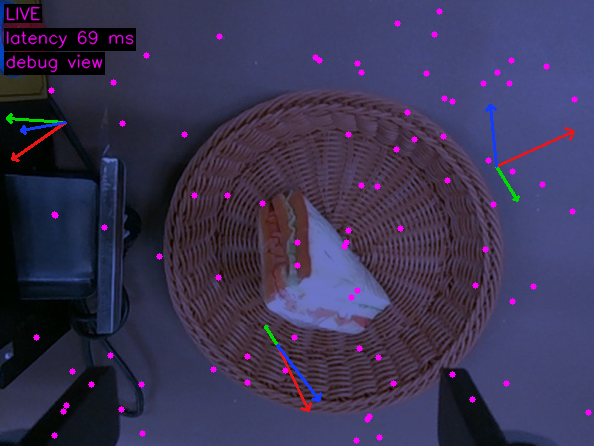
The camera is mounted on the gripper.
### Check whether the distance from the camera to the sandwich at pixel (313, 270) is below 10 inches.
no

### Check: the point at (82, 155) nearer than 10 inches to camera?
no

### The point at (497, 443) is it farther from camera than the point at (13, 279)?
no

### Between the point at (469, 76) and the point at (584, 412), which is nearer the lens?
the point at (469, 76)

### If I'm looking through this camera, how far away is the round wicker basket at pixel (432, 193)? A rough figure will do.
19 inches

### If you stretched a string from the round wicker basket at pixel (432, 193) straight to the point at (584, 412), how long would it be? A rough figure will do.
11 inches

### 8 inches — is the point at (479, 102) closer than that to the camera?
no

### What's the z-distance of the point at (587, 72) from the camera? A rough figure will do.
18 inches

